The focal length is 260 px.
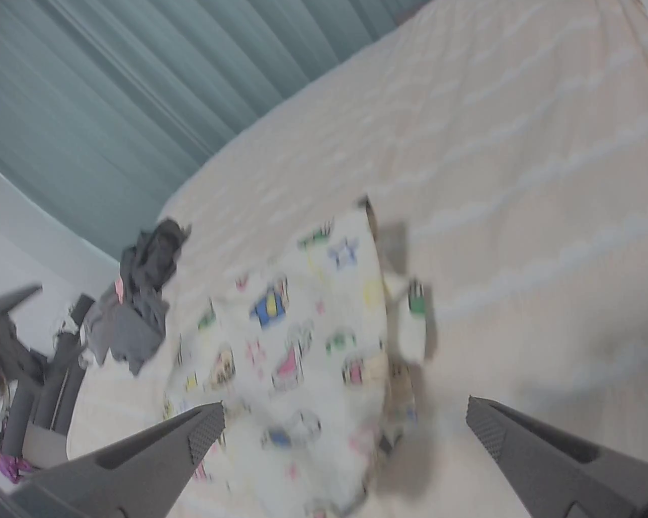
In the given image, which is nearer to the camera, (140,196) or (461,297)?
(461,297)

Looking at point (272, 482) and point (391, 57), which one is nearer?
point (272, 482)

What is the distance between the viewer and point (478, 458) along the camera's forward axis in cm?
10.7

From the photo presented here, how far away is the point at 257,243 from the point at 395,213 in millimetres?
230

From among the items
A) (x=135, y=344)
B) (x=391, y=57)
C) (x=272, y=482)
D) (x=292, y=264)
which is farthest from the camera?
(x=391, y=57)

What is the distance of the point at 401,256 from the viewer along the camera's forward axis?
0.225 m

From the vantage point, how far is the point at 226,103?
136.1 cm

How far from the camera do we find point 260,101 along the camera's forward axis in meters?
1.375

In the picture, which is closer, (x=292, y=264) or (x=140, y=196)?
(x=292, y=264)

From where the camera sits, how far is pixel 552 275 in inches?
5.40

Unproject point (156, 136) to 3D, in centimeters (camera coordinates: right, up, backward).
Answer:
(-107.6, 79.2, -143.3)

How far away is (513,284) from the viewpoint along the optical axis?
15.2cm

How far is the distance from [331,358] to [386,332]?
0.142 ft

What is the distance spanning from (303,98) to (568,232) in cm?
97.5

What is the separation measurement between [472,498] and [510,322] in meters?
0.110

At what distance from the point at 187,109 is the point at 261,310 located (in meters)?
1.642

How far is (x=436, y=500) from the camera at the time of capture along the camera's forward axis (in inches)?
4.10

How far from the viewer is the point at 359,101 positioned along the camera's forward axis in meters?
0.519

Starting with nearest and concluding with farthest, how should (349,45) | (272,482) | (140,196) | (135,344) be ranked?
(272,482), (135,344), (349,45), (140,196)

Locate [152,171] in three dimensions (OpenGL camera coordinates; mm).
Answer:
(-1201, 622, -1601)

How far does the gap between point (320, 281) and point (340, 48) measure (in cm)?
150.0

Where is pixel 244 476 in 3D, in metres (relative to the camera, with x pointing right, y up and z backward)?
(-0.064, -0.166, -0.158)

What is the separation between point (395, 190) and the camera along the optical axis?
27.7 cm
